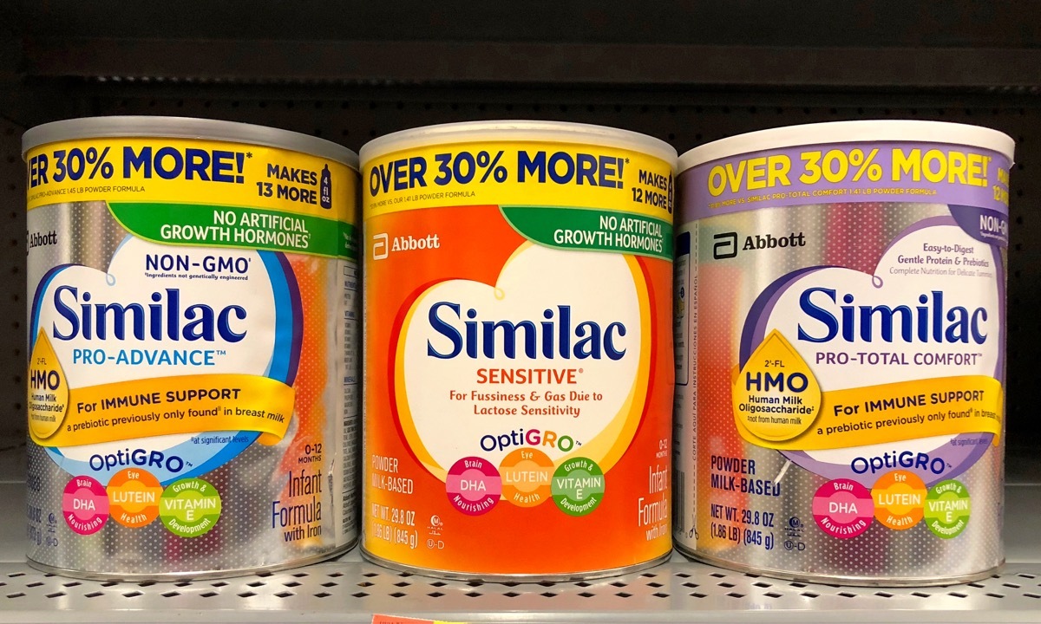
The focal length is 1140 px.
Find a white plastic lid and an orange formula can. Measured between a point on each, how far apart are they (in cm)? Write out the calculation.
White plastic lid: pixel (848, 135), depth ≈ 45.9 cm
Orange formula can: pixel (517, 349), depth ≈ 45.7 cm
Difference in the image plane ≈ 15.9 cm
Depth difference = 45.9 - 45.7 = 0.2 cm
Distance = √(difference in the image plane² + depth difference²) = √(15.9² + 0.2²) = 15.9 cm
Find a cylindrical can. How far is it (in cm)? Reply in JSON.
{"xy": [843, 352], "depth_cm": 45.8}
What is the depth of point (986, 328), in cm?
46.5
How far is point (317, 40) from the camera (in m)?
0.617
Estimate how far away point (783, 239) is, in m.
0.466
